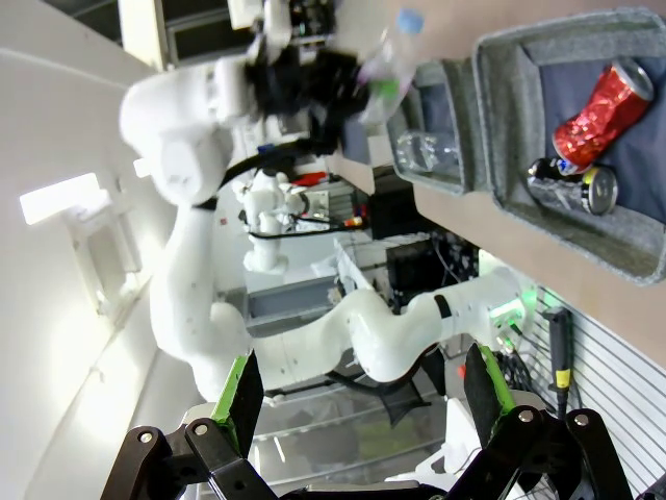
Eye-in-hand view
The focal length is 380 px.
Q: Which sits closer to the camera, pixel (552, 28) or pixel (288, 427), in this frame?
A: Pixel (552, 28)
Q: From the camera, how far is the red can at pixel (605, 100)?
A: 10.1 inches
